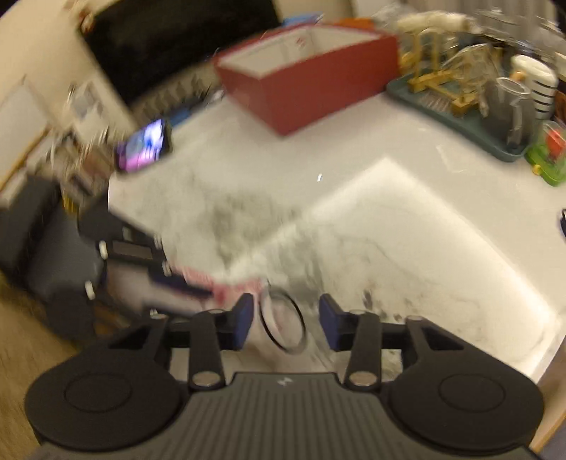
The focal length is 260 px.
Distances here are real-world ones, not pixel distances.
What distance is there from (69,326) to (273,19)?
2.007 metres

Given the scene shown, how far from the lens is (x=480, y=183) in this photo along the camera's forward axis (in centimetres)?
23.4

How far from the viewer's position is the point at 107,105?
1.211m

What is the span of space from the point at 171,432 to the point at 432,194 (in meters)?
0.289

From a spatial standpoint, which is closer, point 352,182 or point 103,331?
point 103,331

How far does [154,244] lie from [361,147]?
26.8cm

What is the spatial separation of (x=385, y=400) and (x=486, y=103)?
400mm

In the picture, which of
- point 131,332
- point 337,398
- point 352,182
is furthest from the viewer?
point 352,182

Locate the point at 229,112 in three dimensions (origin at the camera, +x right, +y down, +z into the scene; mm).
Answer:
(-106, -253, 472)

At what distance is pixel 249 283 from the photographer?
25.1 centimetres

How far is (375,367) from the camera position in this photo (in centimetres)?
6.4

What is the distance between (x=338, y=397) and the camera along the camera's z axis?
48 millimetres

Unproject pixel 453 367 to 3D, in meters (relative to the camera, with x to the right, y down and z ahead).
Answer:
(0.046, 0.034, 0.054)

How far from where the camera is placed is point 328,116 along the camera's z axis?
0.369 meters

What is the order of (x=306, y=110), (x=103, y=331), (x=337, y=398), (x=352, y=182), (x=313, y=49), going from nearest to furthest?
(x=337, y=398)
(x=103, y=331)
(x=352, y=182)
(x=306, y=110)
(x=313, y=49)

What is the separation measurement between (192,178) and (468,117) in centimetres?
42.9

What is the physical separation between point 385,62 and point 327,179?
9.76 inches

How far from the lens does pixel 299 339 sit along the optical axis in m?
0.210

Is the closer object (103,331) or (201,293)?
(103,331)

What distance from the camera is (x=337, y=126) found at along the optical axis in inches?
13.77

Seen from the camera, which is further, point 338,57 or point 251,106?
point 251,106

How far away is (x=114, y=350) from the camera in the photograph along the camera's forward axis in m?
0.058

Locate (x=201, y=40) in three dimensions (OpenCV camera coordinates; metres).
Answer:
(-0.523, -1.278, 1.273)
